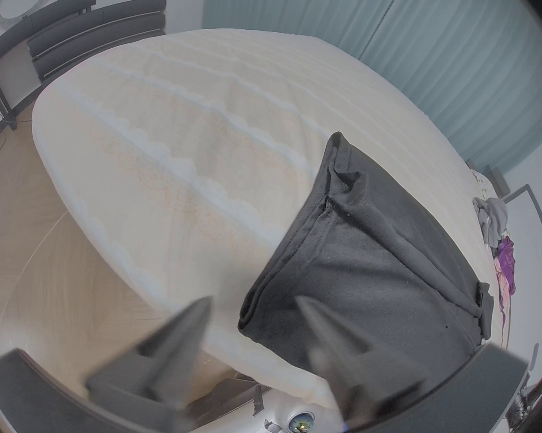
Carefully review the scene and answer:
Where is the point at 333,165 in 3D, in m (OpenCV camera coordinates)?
(0.063, -0.050, 0.164)

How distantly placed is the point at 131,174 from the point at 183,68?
0.195 meters

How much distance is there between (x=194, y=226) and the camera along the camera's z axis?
0.103 meters

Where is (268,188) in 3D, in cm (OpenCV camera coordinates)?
(-0.2, -2.2, 13.3)

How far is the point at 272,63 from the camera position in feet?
0.849

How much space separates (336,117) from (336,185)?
140 millimetres

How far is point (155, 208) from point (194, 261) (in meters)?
0.045

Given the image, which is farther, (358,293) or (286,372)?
(358,293)

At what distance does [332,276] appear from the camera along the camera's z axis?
0.118m

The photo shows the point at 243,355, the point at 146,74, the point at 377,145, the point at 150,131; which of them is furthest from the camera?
the point at 377,145

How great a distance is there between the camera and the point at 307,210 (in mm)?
136

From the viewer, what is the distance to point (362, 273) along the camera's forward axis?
0.409ft

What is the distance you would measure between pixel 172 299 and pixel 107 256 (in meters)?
0.061

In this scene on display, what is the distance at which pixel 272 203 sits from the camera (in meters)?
0.128

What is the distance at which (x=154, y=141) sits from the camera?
0.378 ft

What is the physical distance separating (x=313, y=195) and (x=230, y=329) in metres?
0.118

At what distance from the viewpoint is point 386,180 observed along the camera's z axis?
0.189 m

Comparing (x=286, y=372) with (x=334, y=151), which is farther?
(x=334, y=151)

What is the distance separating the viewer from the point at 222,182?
0.121m

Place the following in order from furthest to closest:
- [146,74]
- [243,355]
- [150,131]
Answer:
[146,74] → [150,131] → [243,355]

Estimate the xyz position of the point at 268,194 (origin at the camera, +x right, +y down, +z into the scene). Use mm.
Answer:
(-2, -17, 130)

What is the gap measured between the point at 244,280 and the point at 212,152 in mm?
101
